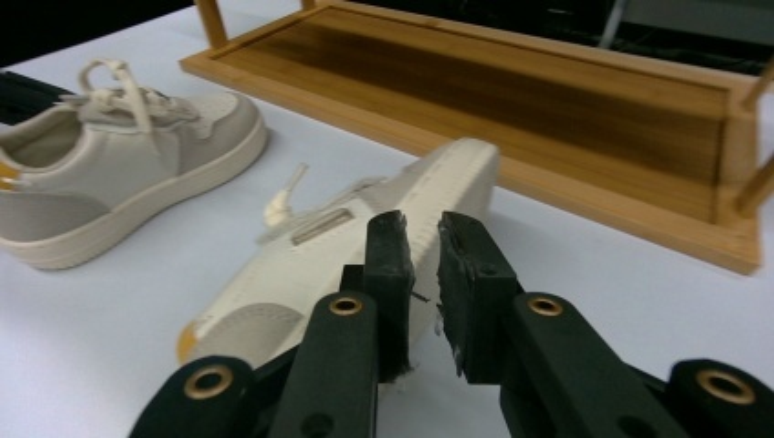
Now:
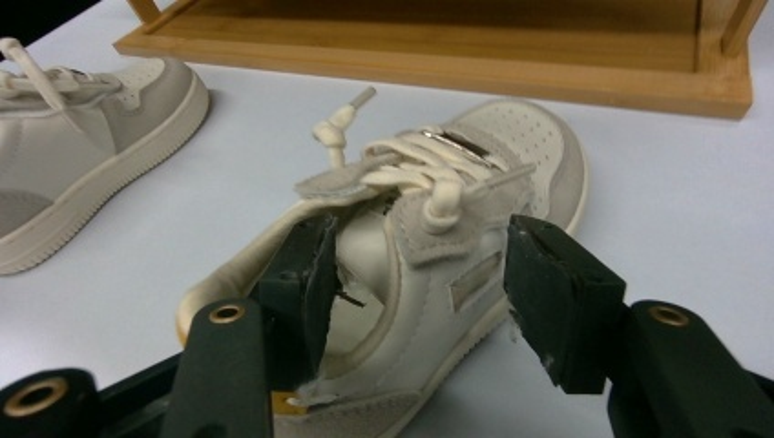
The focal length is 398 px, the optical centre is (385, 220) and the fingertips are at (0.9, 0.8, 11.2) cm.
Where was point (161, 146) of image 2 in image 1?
[216, 175]
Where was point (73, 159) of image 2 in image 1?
[140, 175]
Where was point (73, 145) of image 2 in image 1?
[144, 162]
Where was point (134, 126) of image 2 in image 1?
[199, 154]
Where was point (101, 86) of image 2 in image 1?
[183, 115]
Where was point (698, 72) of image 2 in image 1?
[715, 224]
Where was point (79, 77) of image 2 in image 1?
[164, 101]
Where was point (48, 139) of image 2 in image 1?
[126, 154]
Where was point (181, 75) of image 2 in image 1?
[250, 114]
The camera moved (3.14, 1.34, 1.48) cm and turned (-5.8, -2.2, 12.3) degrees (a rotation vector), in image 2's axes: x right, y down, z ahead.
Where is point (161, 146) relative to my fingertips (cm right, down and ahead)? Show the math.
In image 1: (216, 175)
Lens distortion: small
With the camera's turn undone = (216, 175) rotated by (5.8, 2.2, -12.3) degrees = (222, 171)
Parallax in x = 222 - 161 = 61 px
Pixels from centre = 222 - 385 = -163 px
Depth = (focal length * move right - pixels from centre * move ahead) / parallax = (398 * 3.14 - (-163) * 1.48) / 61 = (1249.72 - (-241.24)) / 61 = 1490.96 / 61 = 24.4 cm
Right of the camera: about -13.9 cm
Down from the camera: about -4.5 cm
Offset = (right, down, depth) - fingertips = (-13.9, -4.5, 24.4) - (0.9, 0.8, 11.2) = (-14.8, -5.3, 13.2) cm
Between the fingers? no
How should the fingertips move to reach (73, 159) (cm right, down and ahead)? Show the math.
In image 1: (140, 175)
Lens distortion: small
With the camera's turn undone = (140, 175) rotated by (5.8, 2.2, -12.3) degrees = (150, 187)
Parallax in x = 150 - 73 = 77 px
Pixels from centre = 150 - 385 = -235 px
Depth = (focal length * move right - pixels from centre * move ahead) / parallax = (398 * 3.14 - (-235) * 1.48) / 77 = (1249.72 - (-347.8)) / 77 = 1597.52 / 77 = 20.7 cm
Right of the camera: about -16.4 cm
Down from the camera: about -3.2 cm
Offset = (right, down, depth) - fingertips = (-16.4, -3.2, 20.7) - (0.9, 0.8, 11.2) = (-17.3, -4.0, 9.5) cm
Between the fingers? no
